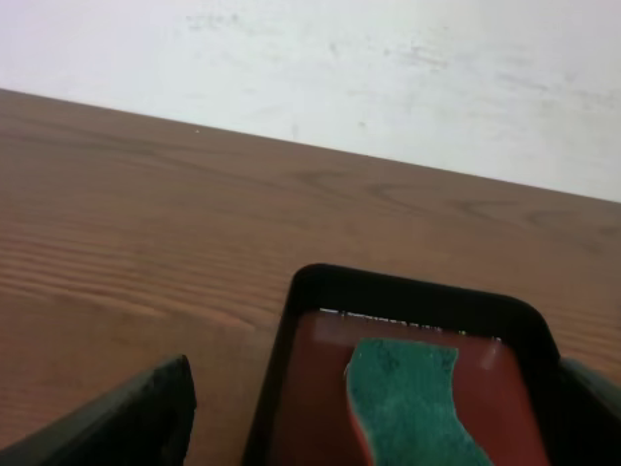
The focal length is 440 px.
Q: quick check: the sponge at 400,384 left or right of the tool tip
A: Right
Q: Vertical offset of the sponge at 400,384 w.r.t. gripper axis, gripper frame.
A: Down by 5 inches
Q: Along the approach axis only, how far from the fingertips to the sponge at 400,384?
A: 5 inches
